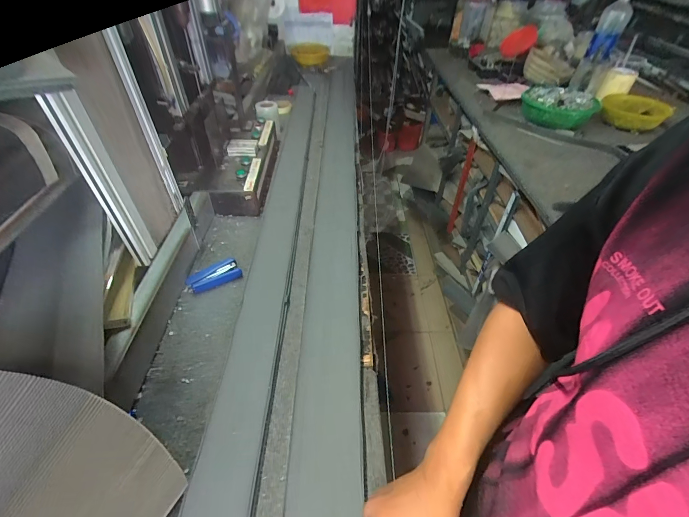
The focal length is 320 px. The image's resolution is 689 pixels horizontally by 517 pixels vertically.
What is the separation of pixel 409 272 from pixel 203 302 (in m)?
1.44

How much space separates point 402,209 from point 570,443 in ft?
7.08

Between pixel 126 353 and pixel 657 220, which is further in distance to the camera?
pixel 126 353

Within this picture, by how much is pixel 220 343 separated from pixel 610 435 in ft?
1.84

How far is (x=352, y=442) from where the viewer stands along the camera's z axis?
499mm

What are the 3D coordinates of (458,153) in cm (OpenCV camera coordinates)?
(50.2, -45.9, 141.7)

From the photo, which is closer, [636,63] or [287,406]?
[287,406]

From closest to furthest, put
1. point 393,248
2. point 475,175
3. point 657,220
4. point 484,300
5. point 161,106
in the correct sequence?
1. point 657,220
2. point 161,106
3. point 484,300
4. point 475,175
5. point 393,248

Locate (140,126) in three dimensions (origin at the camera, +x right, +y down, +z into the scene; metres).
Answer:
(-0.382, -0.245, 0.605)

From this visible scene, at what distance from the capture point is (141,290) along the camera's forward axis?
60.7 cm

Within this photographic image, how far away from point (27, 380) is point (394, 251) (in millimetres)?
1814

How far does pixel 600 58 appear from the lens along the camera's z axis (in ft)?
3.61

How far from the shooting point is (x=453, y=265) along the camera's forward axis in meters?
1.70

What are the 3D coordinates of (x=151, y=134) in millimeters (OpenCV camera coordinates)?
(-383, -246, 641)

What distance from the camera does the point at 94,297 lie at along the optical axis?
1.577ft

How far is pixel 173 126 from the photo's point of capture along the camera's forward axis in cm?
76.2

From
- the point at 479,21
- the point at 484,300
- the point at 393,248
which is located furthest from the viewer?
the point at 393,248

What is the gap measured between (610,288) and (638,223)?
4.9 cm

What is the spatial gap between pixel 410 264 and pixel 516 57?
1126mm

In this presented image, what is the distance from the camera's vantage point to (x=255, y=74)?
1734 mm

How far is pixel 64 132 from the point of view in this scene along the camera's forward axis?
0.45 meters

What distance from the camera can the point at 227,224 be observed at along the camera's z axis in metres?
0.86

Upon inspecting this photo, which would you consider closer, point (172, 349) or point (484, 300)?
point (172, 349)
